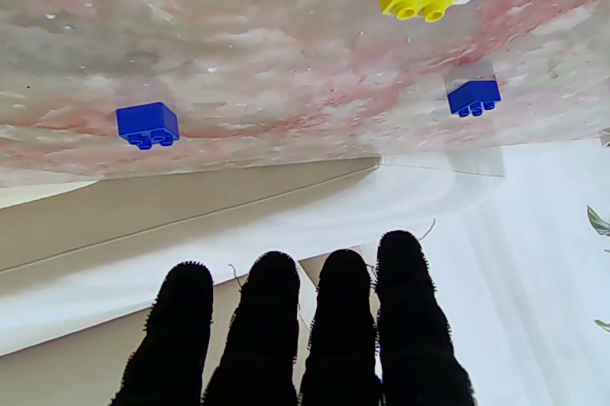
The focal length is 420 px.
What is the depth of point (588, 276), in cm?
71.6
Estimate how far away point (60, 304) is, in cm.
39.5
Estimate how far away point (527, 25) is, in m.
0.27
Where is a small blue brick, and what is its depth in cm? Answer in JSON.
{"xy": [146, 121], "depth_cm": 28.4}
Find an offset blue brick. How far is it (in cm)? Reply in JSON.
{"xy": [475, 98], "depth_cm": 35.9}
